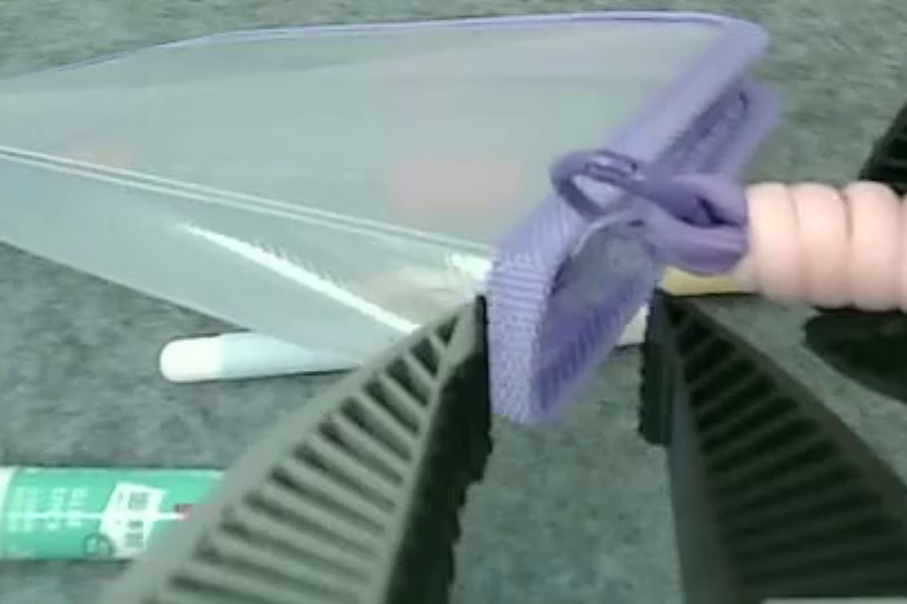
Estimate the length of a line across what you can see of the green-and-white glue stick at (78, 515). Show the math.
True size ≈ 1.9 cm
Opposite edges: (78, 468), (78, 560)
Apparent size = 560 - 468 = 92 px
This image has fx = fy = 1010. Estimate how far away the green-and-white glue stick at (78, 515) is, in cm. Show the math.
Distance from the camera = focal length * true size / apparent size = 1010 * 1.9 / 92 = 20.9 cm
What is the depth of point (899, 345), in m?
0.128
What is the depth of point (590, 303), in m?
0.114
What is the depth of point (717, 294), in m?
0.315
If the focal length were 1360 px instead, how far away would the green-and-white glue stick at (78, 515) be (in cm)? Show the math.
Distance from the camera = focal length * true size / apparent size = 1360 * 1.9 / 92 = 28.1 cm
